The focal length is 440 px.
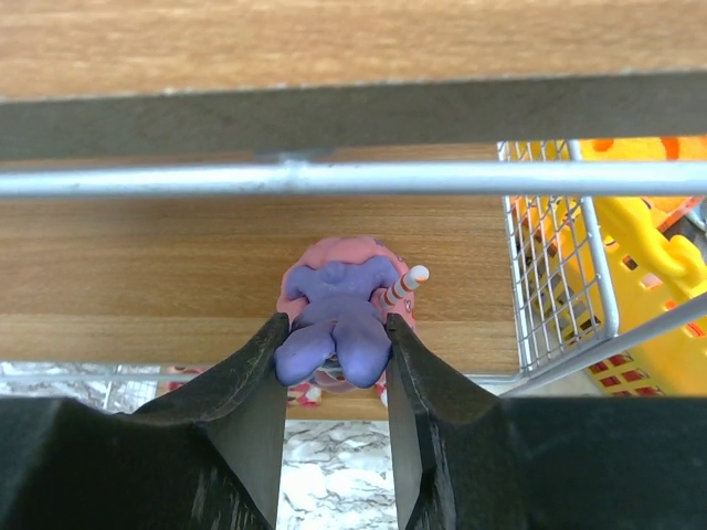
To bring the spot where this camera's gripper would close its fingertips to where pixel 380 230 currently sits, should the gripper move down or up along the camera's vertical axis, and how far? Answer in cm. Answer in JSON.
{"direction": "up", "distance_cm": 3.8}

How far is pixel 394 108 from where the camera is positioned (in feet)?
0.132

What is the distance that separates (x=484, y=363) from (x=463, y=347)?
0.43 inches

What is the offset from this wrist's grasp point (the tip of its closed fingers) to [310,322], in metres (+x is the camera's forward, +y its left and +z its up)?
(-0.009, 0.009, 0.002)

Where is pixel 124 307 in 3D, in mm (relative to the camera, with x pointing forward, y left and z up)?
(209, 113, -20)

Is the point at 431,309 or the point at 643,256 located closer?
the point at 431,309

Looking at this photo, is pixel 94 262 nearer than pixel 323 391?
Yes

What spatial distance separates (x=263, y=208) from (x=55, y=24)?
18.1 centimetres

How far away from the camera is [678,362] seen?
27.0 cm

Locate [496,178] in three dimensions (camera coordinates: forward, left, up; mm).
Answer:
(46, -15, 9)

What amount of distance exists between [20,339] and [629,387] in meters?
0.416

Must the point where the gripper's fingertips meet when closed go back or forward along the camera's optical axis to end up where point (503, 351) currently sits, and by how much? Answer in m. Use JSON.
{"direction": "forward", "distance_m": 0.038}

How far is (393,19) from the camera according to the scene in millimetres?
41

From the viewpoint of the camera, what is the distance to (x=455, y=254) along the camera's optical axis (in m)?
0.205

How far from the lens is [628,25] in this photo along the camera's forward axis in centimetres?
3.8

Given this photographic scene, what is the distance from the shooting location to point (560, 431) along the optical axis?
0.105ft

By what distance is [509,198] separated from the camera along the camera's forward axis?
220 mm

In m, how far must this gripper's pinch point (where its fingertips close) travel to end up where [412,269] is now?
0.032

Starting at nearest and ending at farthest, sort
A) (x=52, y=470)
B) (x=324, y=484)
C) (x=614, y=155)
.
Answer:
(x=52, y=470), (x=614, y=155), (x=324, y=484)

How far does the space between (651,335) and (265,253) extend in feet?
0.530

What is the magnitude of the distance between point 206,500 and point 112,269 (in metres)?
0.187

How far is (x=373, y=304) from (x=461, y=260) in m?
0.066

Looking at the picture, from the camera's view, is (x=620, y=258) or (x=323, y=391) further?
(x=323, y=391)

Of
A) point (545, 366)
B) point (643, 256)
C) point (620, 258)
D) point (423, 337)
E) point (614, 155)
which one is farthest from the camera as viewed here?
point (614, 155)

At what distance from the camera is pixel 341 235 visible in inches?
8.42

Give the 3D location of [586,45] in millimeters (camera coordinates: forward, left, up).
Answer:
(38, -20, 20)

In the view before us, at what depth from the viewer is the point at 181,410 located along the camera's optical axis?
0.071 meters
